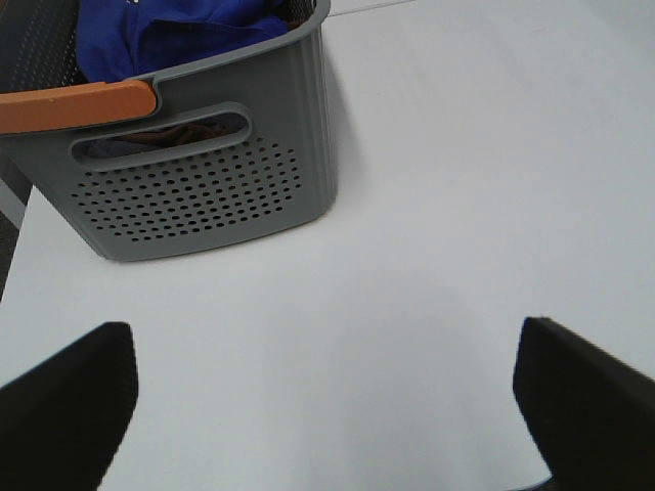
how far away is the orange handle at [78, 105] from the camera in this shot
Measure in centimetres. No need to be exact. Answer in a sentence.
The range from the camera to the orange handle at [78, 105] is 30cm.
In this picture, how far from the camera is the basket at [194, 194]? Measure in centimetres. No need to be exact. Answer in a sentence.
The depth of the basket at [194, 194] is 39cm.
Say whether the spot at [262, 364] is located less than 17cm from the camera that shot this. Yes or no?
No
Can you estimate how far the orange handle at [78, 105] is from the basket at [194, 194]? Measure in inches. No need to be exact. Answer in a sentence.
The basket at [194, 194] and the orange handle at [78, 105] are 4in apart.
